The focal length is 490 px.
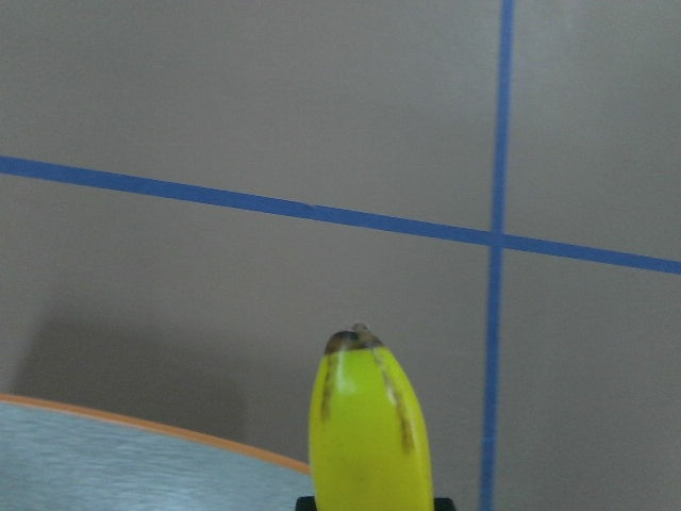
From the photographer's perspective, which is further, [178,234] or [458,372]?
[458,372]

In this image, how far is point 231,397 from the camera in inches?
11.92

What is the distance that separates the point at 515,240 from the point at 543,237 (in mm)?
23

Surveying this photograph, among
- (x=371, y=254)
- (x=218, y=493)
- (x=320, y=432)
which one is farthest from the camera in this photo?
(x=371, y=254)

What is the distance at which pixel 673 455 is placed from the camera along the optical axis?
372 mm

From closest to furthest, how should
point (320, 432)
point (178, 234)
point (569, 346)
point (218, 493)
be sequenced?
1. point (320, 432)
2. point (218, 493)
3. point (178, 234)
4. point (569, 346)

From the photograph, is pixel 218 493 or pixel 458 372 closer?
pixel 218 493

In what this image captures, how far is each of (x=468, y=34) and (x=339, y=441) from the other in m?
0.318

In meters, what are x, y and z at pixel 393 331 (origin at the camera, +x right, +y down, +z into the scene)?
(0.035, 0.049, 0.329)

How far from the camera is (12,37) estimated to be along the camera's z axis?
0.289 metres

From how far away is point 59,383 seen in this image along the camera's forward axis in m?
0.282

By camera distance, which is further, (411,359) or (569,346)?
(569,346)

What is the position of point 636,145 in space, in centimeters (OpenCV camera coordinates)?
(23.2, -8.8, 38.5)

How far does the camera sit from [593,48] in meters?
0.383

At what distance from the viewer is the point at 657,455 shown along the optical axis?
368 mm

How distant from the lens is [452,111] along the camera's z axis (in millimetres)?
351

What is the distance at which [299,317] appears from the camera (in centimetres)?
31.6

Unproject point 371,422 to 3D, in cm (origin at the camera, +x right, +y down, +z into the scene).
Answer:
(0.9, 4.8, 14.4)

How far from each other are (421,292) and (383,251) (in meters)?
0.038

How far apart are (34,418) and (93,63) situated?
0.673ft

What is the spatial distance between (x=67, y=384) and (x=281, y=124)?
0.666 feet

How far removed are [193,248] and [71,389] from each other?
105 mm

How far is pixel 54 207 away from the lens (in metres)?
0.288
